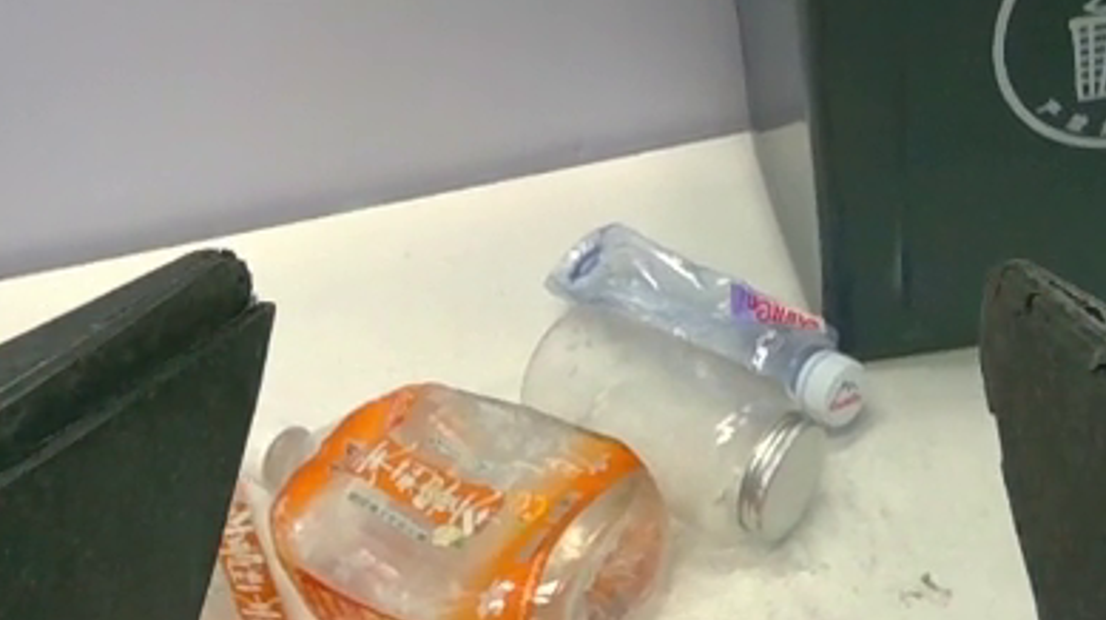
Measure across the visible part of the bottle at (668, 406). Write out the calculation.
Real size ≈ 13.6 cm
Edges: (556, 324), (806, 507)
Apparent size = √((806 - 556)² + (507 - 324)²) = 310 px
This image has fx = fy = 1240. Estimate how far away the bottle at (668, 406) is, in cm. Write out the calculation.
Distance = focal length × real size / apparent size = 1240 × 13.6 / 310 = 54.4 cm
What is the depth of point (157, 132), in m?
0.72
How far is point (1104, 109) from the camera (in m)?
0.52
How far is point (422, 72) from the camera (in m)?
0.73
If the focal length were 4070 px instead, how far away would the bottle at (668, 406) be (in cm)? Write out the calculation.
Distance = focal length × real size / apparent size = 4070 × 13.6 / 310 = 178.6 cm
